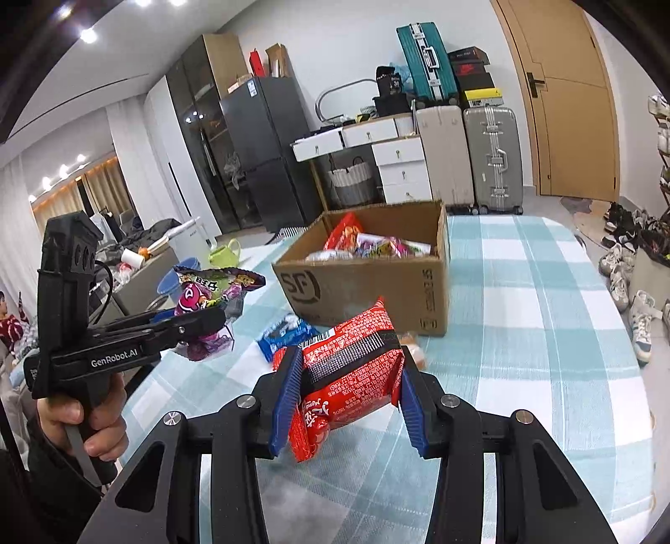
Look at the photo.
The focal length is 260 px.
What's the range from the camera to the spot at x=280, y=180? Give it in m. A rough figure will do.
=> 2.3 m
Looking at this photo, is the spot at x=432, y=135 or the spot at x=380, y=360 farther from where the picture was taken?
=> The spot at x=432, y=135
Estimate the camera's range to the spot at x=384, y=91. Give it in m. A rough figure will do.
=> 1.5 m
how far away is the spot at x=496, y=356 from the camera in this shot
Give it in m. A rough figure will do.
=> 0.2 m
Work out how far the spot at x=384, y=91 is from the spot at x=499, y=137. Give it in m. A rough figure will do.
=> 0.9 m
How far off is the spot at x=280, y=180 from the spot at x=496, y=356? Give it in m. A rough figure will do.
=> 2.5 m
